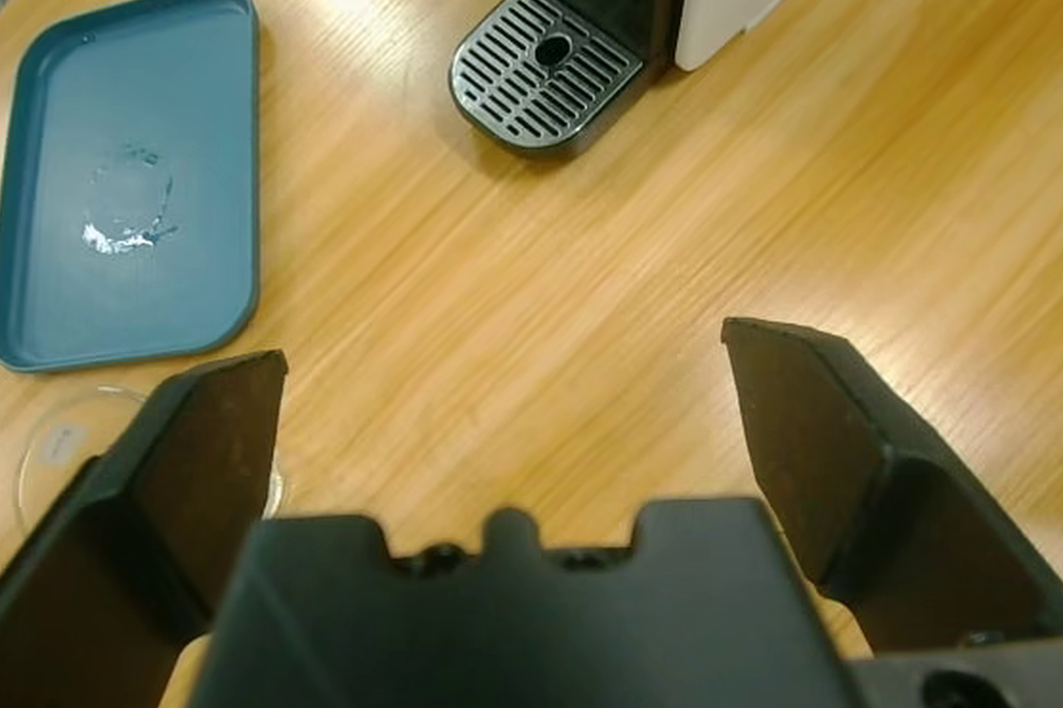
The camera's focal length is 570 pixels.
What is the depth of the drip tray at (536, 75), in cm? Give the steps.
True size ≈ 7.5 cm
Edges: (495, 136), (582, 17)
Size in pixels = √((582 − 495)² + (136 − 17)²) = 147 px
Depth = focal length × true size ÷ size in pixels = 570 × 7.5 ÷ 147 = 29.1 cm
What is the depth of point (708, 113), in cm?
29.5
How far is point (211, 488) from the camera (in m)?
0.090
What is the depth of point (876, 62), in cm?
28.6
